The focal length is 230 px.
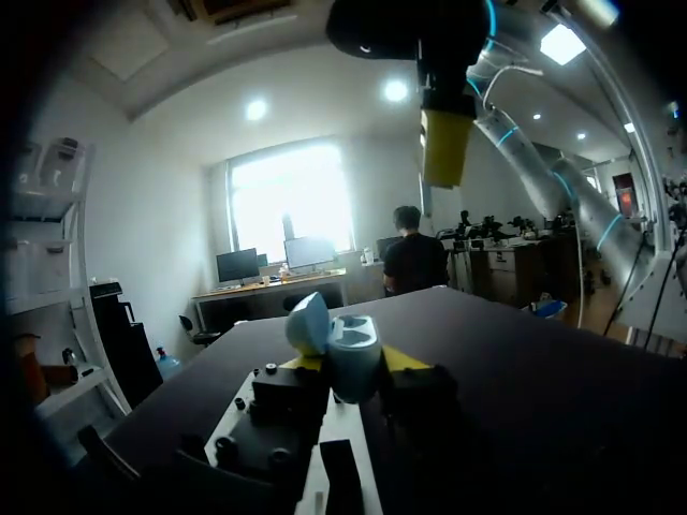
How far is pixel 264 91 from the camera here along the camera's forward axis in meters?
1.51

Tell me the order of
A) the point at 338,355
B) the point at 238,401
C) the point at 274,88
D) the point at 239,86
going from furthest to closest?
the point at 274,88
the point at 239,86
the point at 238,401
the point at 338,355

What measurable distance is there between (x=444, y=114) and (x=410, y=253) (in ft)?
5.24

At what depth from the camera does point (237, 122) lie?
183.0cm

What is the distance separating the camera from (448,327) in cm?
37.1

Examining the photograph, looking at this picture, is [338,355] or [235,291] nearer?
[338,355]

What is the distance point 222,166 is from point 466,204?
3.35m

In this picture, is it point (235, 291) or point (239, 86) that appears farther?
point (235, 291)

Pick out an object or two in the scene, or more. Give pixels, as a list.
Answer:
- lid [308, 323]

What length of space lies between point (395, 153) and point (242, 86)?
6.693 ft

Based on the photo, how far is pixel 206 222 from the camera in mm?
2459

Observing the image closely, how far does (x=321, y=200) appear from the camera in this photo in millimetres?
2678

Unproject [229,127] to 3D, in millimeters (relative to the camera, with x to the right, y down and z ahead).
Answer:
(-1341, -1460, 1841)

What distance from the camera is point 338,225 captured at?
270.1cm

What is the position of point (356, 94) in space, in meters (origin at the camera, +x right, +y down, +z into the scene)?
(0.034, -1.718, 1.852)

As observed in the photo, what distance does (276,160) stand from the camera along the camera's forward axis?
2.60 m

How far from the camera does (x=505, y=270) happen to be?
144.3 cm

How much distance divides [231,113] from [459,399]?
2.55 meters
